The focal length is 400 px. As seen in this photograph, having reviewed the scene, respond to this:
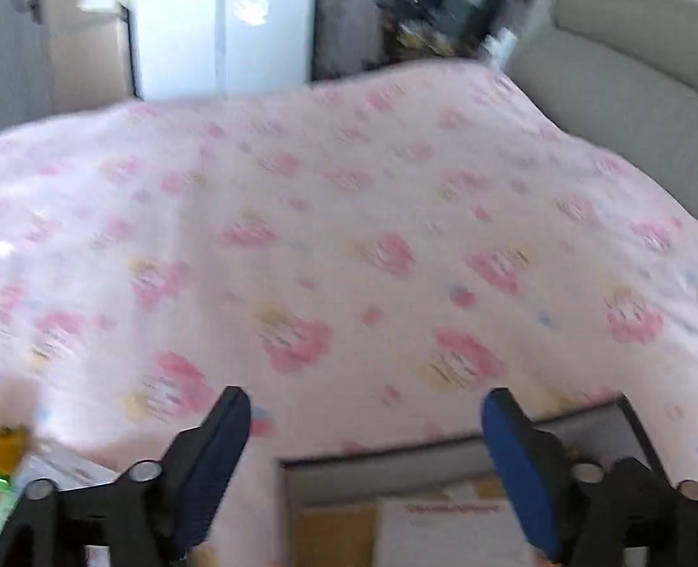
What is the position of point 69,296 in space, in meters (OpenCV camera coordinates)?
(-0.381, 0.016, 0.442)

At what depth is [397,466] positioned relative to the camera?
0.270 meters

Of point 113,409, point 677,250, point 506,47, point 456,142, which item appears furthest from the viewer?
point 506,47

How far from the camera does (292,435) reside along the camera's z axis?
14.07 inches

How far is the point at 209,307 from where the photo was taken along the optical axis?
45.9 centimetres

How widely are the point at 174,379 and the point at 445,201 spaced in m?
0.479

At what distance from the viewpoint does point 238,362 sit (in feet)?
1.347

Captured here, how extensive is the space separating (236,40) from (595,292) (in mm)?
1642

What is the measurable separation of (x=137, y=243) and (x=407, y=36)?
62.67 inches

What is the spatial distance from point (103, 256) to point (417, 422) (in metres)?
0.481

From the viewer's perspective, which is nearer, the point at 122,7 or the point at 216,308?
the point at 216,308

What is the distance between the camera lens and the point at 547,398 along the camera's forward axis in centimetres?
37.5

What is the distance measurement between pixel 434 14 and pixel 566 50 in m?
0.928

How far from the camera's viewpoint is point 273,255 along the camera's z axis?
21.37 inches

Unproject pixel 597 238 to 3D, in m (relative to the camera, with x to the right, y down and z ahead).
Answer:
(0.367, -0.068, 0.502)

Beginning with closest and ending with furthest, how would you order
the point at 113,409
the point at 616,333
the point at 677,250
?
the point at 113,409 → the point at 616,333 → the point at 677,250

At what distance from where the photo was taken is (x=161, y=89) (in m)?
1.493

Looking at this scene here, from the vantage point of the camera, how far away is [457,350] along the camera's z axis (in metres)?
0.437

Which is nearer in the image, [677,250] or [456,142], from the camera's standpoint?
[677,250]

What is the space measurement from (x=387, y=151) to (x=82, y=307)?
0.623 m

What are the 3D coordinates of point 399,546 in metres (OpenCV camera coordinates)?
(0.040, 0.218, 0.273)

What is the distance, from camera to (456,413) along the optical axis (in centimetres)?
38.3

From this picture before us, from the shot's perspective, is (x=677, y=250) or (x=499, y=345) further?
(x=677, y=250)
